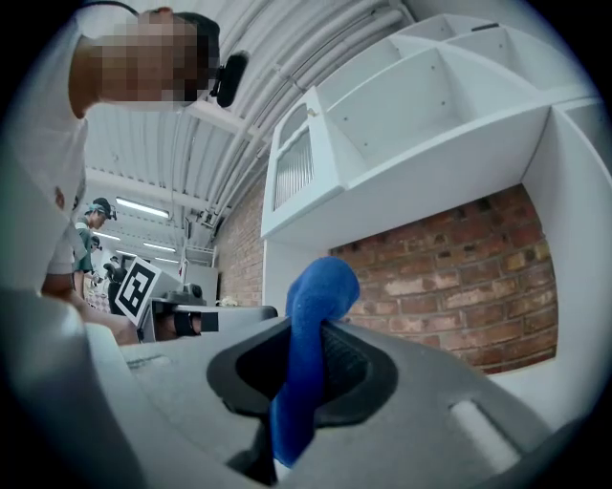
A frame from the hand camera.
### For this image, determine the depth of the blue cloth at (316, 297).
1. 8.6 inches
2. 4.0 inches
2

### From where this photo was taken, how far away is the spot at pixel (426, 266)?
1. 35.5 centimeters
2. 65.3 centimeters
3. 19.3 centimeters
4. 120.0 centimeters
1

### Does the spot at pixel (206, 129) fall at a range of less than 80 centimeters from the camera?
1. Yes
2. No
2

